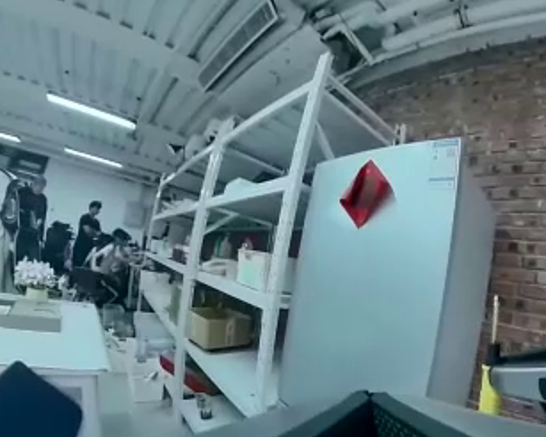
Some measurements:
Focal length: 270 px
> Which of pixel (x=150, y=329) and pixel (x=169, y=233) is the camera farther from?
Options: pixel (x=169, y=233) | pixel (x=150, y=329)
pixel (x=169, y=233)
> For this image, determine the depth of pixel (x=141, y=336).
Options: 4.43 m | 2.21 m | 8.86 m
2.21 m
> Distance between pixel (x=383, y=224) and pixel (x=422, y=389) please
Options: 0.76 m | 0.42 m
0.42 m
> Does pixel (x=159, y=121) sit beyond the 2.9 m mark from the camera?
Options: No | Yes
Yes
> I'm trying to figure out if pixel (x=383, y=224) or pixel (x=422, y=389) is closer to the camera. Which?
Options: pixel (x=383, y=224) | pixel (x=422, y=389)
pixel (x=422, y=389)
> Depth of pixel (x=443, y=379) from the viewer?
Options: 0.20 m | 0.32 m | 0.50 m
0.50 m
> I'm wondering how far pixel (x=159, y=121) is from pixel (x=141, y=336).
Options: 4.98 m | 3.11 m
3.11 m
